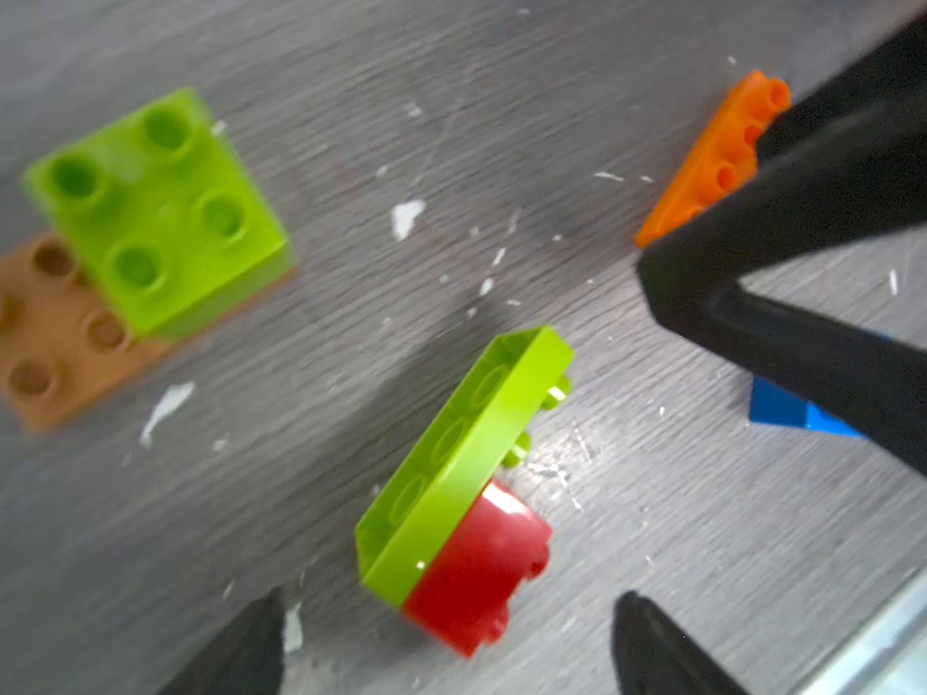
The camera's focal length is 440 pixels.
Sideways adjustment for the lime green square studded brick seen at column 148, row 194 (cm)? Answer in a sentence.
To line the gripper up with the lime green square studded brick seen at column 148, row 194, it needs to move 5.1 cm left.
how far to the orange brick seen at column 719, row 165 from the fingertips
In cm, please. Reply in plain English.
Distance from the fingertips to the orange brick seen at column 719, row 165: 14.4 cm.
